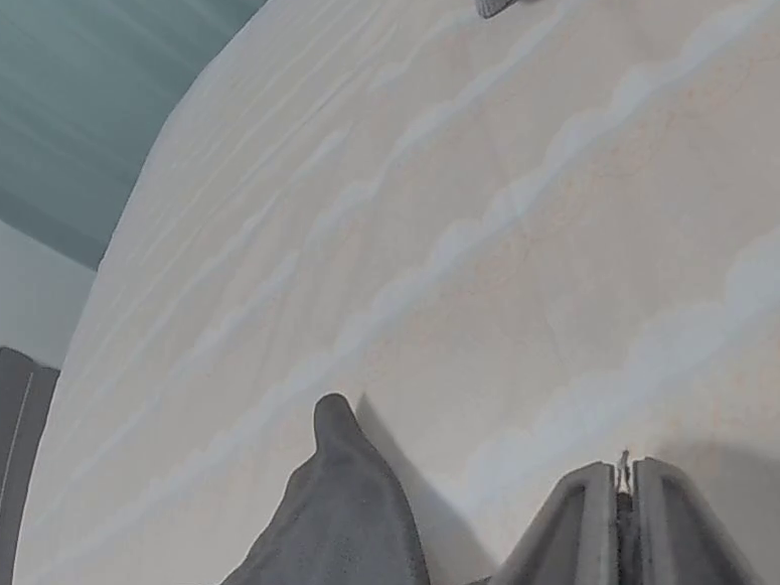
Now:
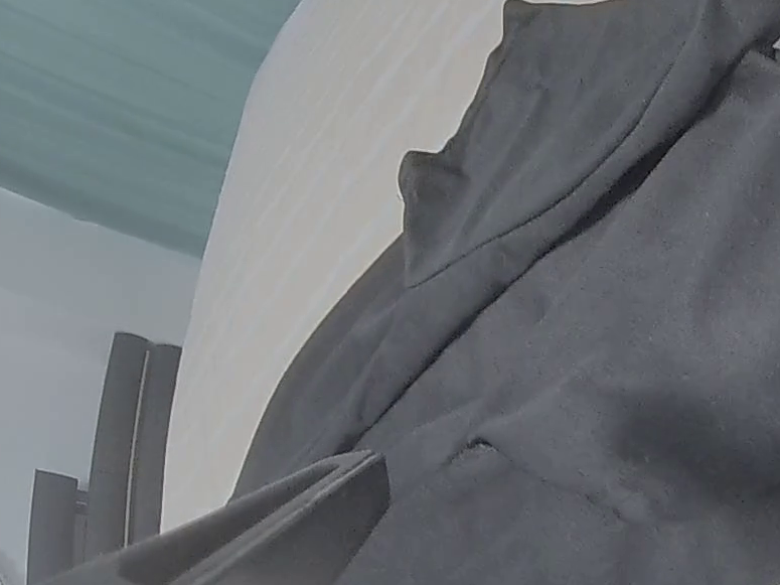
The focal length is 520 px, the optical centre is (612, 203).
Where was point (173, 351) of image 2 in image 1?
[59, 378]
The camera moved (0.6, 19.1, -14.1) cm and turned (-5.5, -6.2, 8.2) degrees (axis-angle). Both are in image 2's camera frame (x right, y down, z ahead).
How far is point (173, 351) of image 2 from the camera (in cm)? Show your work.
Match in image 1: (59, 378)
Lens distortion: too large to triangulate
Depth by eye ≈ 179.4 cm
